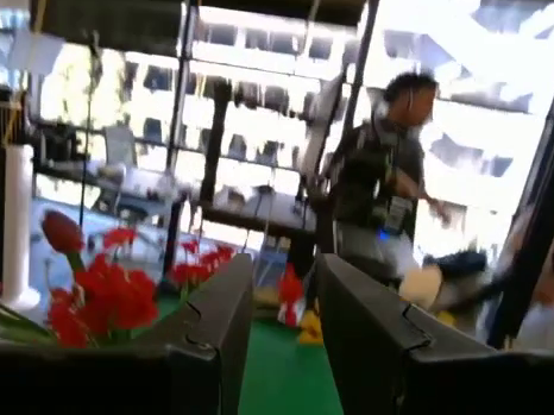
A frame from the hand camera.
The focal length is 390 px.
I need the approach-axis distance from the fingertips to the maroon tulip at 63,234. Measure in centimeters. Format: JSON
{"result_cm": 24.0}

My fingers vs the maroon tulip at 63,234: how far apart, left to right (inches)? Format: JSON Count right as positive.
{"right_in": -7.5}

